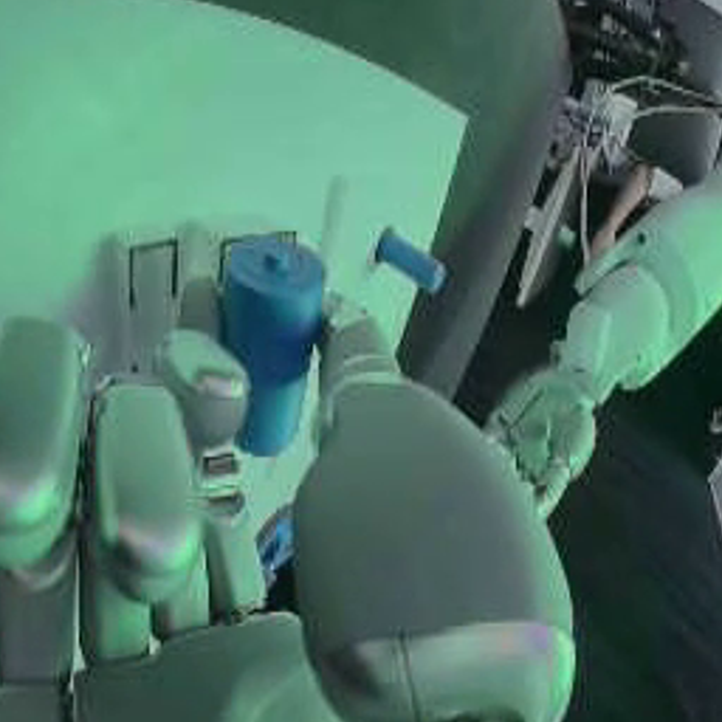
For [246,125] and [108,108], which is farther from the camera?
[246,125]

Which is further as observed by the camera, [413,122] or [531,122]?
[531,122]

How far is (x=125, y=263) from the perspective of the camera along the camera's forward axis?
10.5 cm

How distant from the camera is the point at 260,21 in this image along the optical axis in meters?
0.12

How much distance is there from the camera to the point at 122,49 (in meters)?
0.09

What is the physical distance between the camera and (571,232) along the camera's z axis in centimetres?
177.4

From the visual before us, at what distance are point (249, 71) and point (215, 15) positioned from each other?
0.02 metres

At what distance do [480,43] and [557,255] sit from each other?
5.973ft

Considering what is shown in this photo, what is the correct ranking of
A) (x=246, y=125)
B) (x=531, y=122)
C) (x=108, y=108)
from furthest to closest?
(x=531, y=122)
(x=246, y=125)
(x=108, y=108)

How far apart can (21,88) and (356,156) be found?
0.528 ft

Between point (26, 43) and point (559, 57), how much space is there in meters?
0.64

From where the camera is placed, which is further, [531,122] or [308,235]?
[531,122]

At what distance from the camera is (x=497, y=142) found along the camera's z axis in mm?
385

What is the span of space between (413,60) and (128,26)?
0.17 meters

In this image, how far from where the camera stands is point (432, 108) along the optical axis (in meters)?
0.25

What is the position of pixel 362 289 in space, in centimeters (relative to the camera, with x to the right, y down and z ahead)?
(0.2, -3.9, 25.7)

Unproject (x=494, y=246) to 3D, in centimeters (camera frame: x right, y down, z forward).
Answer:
(20.1, -13.5, 55.1)

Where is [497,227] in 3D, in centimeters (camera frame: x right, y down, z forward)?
(19.5, -14.9, 51.8)

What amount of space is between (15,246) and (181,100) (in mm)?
67

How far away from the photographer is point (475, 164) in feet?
1.16

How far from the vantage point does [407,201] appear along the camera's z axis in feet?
0.87

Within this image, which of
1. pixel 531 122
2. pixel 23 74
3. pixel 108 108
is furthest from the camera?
pixel 531 122

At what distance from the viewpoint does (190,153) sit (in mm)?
119
